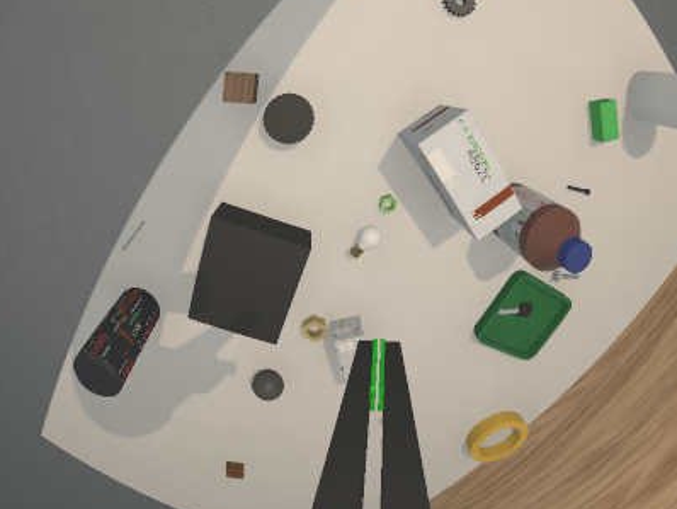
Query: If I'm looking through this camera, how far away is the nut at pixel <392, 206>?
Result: About 39.6 centimetres.
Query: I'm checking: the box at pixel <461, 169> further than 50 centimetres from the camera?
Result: No.
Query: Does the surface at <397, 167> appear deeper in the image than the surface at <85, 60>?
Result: No.
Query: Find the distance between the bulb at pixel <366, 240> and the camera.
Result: About 39.0 centimetres.
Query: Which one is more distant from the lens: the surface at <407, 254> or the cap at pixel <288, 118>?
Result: The surface at <407, 254>.
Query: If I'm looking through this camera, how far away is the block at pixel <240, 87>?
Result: About 31.6 centimetres.
